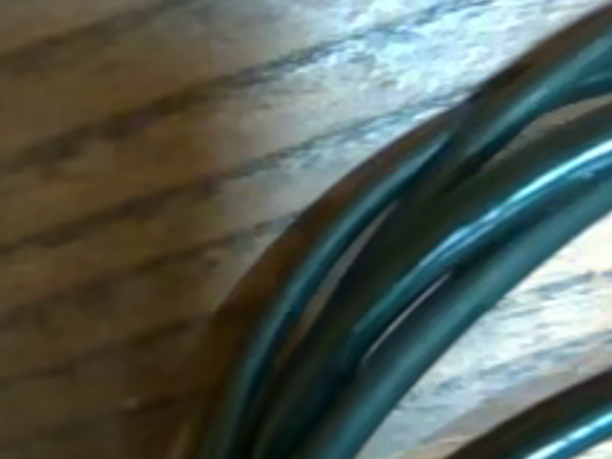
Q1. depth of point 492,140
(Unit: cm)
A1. The camera is 8.7 centimetres from point 492,140.

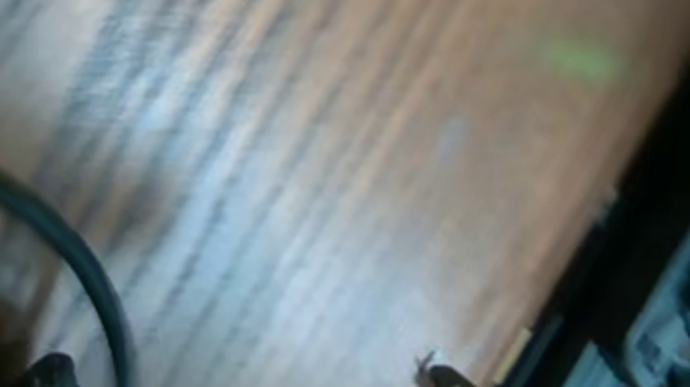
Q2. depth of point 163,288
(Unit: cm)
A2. The camera is 10.9 centimetres from point 163,288.

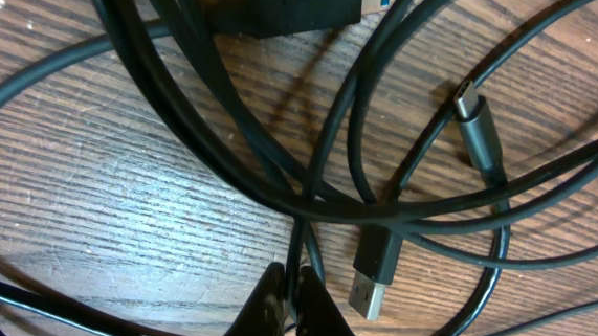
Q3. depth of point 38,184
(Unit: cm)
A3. The camera is 9.8 centimetres from point 38,184.

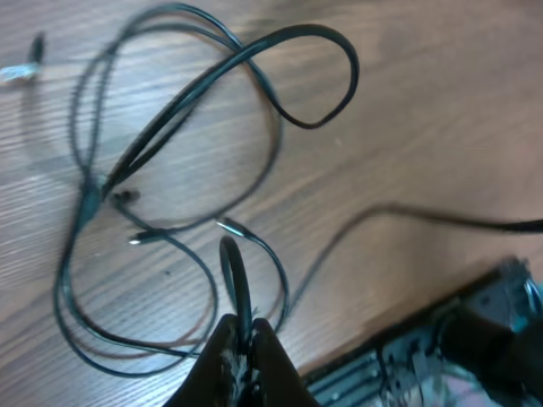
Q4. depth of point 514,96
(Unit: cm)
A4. The camera is 48.8 centimetres from point 514,96.

